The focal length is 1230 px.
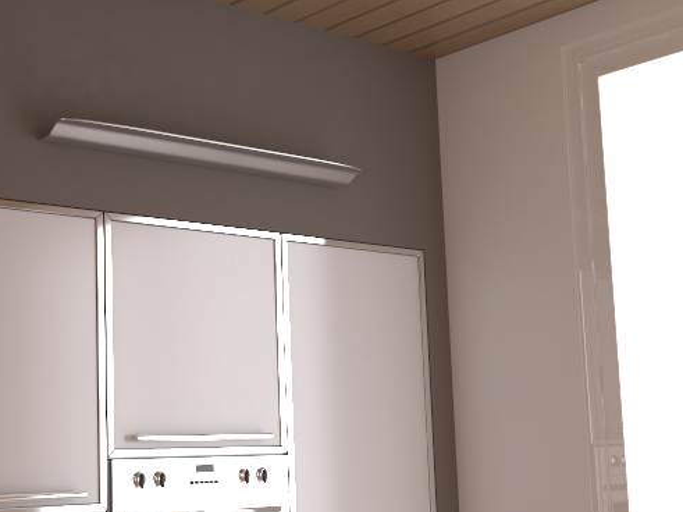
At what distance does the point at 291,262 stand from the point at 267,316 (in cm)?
19

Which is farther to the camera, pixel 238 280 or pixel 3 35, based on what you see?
pixel 238 280

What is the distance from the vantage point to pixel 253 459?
3.37m

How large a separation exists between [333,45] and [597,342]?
3.94 feet

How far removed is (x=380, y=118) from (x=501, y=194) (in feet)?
1.46

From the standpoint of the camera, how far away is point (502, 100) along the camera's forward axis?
3.92 meters

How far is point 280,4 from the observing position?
3.58 metres

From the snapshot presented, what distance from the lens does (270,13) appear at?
3.64 m

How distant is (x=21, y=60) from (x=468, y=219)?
1566mm

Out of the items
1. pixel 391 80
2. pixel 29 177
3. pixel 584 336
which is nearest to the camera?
pixel 29 177

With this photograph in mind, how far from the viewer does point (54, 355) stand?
118 inches

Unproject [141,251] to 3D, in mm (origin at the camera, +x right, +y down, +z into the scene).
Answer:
(-528, -13, 3228)

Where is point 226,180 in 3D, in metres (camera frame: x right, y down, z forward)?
(-0.32, -0.21, 3.45)

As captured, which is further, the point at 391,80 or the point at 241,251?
the point at 391,80

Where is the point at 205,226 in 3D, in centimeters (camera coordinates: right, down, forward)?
(-38, -8, 338)

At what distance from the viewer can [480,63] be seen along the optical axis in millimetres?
4003

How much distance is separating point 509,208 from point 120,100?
4.24ft

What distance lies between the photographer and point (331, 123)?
12.4 ft

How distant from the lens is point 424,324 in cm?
393

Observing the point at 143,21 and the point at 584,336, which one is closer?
the point at 143,21

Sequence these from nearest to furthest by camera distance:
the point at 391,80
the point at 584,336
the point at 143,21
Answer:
the point at 143,21
the point at 584,336
the point at 391,80

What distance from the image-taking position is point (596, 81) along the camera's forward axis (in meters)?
3.69

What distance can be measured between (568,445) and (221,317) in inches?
42.8
